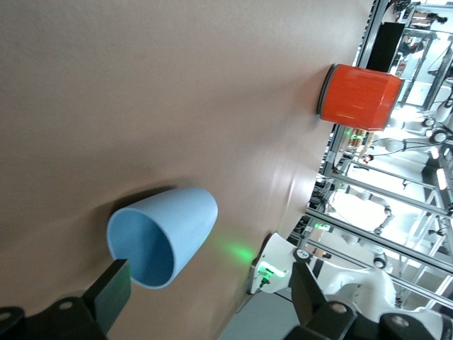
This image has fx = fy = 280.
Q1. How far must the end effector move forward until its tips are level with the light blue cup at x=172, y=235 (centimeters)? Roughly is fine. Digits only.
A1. 7

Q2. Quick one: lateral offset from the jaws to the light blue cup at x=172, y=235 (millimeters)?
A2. left by 37

